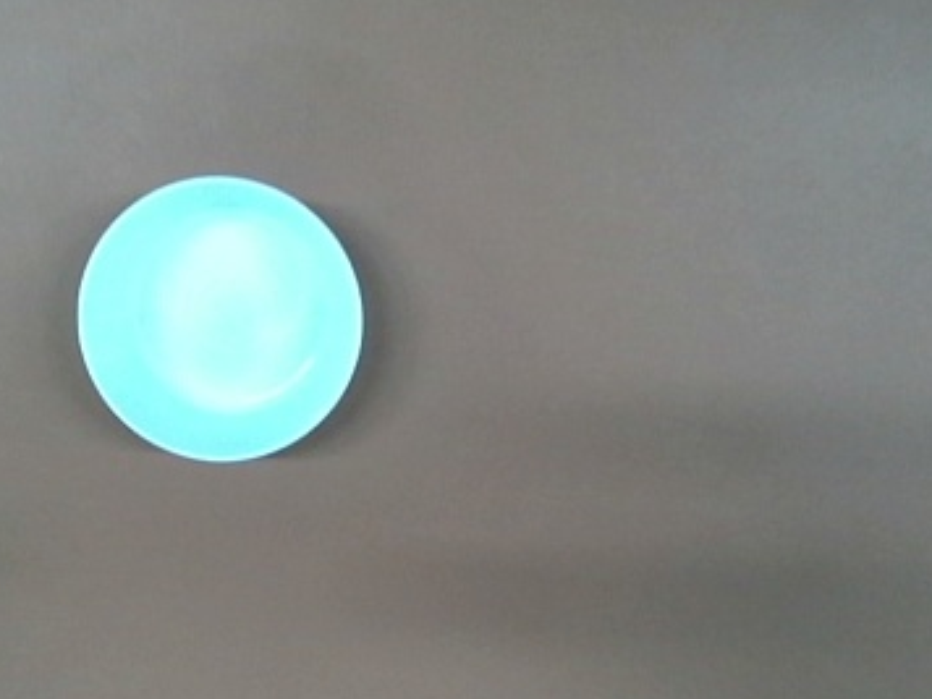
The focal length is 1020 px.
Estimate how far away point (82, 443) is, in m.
0.482
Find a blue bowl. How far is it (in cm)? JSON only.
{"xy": [223, 318], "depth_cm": 46.1}
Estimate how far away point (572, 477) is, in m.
0.477
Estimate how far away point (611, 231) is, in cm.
45.7
